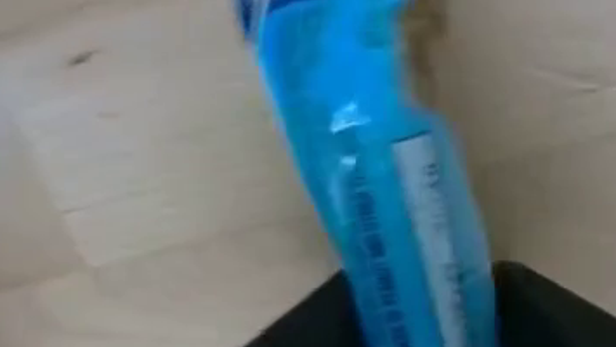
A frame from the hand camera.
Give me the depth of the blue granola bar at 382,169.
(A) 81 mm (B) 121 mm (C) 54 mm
(A) 81 mm
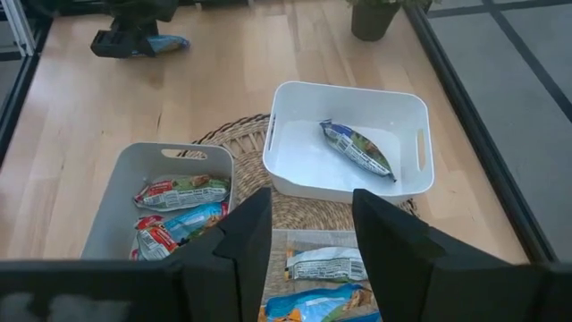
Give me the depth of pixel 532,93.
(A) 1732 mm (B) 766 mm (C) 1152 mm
(A) 1732 mm
